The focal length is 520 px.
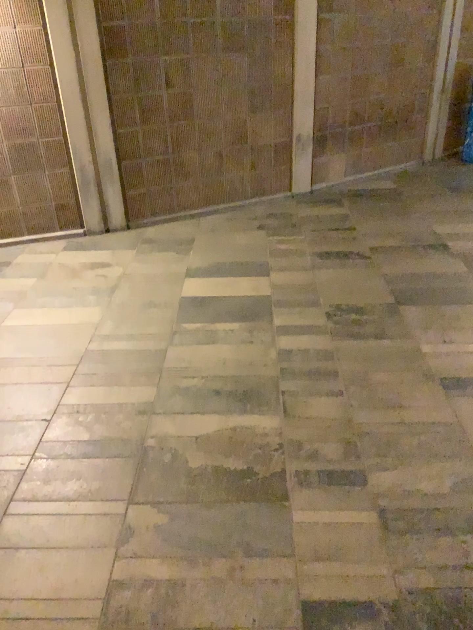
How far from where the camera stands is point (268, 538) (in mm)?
1785

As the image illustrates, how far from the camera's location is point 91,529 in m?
1.85

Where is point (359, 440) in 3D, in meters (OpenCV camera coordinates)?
(0.52, 0.56, 2.19)

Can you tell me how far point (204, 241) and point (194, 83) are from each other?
133 cm

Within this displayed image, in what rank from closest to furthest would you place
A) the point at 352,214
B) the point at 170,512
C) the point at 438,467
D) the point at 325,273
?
the point at 170,512
the point at 438,467
the point at 325,273
the point at 352,214

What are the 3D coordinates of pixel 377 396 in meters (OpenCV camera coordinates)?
(0.66, 0.41, 2.44)

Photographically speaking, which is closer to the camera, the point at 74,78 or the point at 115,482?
the point at 115,482

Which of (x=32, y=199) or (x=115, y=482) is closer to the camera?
(x=115, y=482)

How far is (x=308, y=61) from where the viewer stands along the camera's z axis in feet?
15.6

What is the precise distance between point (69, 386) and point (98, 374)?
0.52 ft

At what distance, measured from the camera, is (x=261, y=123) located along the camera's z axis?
4770 millimetres

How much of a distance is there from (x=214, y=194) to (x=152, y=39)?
140cm

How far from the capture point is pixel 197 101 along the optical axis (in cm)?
442

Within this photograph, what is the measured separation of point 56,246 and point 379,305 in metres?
2.63

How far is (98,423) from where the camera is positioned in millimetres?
2344

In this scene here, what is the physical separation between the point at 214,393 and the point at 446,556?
1188 mm

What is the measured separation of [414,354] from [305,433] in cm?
84

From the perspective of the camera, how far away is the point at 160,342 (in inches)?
115

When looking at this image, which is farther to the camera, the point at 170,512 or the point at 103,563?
the point at 170,512

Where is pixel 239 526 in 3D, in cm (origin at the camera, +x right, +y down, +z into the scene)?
(1, 77, 183)

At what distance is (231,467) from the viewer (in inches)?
81.9

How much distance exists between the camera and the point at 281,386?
253 centimetres

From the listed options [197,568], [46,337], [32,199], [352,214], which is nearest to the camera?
[197,568]
